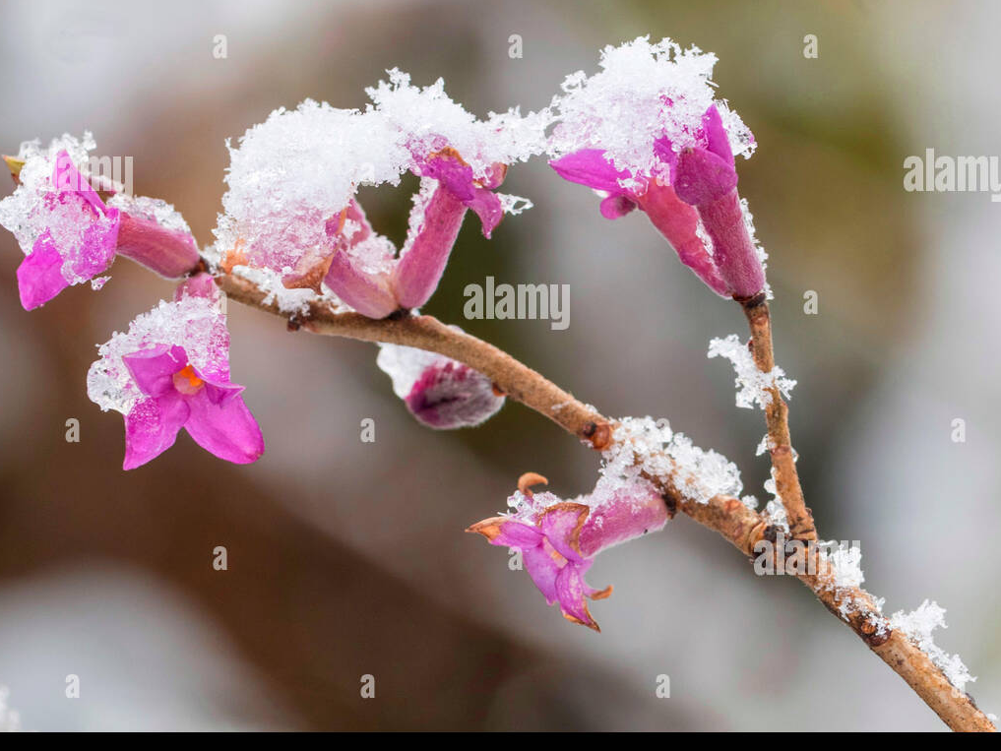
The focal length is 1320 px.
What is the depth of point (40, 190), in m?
0.10
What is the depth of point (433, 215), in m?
0.11
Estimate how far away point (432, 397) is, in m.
0.12
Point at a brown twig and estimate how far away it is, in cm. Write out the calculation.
Position in the image: (699, 512)
Edges: (225, 275), (993, 729)
Apparent size = √((993 − 225)² + (729 − 275)²) = 892 px
Actual size ≈ 6.8 cm
Distance = focal length × actual size / apparent size = 1320 × 6.8 / 892 = 10.1 cm
